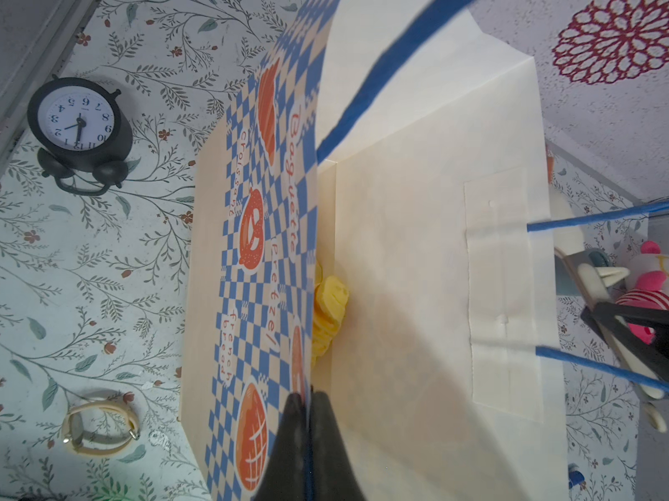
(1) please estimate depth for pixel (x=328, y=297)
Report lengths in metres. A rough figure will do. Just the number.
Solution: 0.28
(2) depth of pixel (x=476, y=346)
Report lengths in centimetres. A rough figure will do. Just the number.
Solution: 20
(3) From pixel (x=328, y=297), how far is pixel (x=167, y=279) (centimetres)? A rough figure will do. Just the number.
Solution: 20
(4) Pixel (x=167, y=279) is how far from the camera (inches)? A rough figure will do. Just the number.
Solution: 13
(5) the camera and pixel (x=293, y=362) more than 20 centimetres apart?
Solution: No.
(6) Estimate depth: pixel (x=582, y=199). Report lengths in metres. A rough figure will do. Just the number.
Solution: 0.63
